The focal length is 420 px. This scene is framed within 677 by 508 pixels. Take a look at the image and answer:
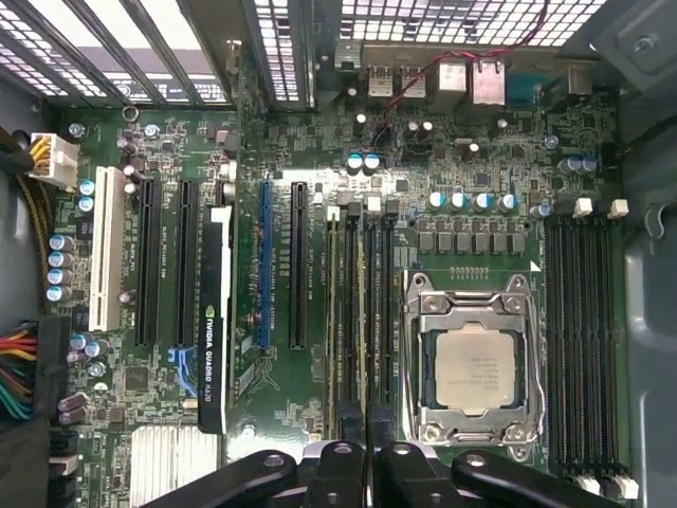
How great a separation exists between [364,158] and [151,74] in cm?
11.5

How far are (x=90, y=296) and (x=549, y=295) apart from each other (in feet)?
0.833

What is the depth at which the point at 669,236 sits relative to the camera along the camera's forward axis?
214mm

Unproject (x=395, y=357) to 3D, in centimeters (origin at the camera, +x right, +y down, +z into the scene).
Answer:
(3.2, 5.3, 22.9)

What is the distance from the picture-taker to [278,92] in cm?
21.6

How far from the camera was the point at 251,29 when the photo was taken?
0.162 meters

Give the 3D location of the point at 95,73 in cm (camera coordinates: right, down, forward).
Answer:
(-11.6, -9.0, 20.0)

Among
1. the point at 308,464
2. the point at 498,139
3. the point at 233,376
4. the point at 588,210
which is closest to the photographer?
the point at 308,464

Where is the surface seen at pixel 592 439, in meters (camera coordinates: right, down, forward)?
(0.141, 0.099, 0.229)

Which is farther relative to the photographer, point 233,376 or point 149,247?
point 149,247

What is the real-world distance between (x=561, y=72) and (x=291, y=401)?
231 millimetres

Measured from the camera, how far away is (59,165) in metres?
0.213

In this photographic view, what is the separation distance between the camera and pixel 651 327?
0.737ft

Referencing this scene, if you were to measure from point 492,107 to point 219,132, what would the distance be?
14.8cm

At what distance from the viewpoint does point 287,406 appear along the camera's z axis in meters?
0.227

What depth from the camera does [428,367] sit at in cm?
22.7

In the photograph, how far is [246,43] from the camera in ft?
0.563

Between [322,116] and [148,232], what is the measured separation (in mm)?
115

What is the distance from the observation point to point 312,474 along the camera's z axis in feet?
0.341

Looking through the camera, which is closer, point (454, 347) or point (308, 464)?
point (308, 464)

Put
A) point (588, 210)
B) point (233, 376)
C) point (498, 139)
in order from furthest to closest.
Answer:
point (498, 139)
point (588, 210)
point (233, 376)

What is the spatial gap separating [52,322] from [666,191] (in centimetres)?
32.0

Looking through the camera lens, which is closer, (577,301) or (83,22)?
(83,22)
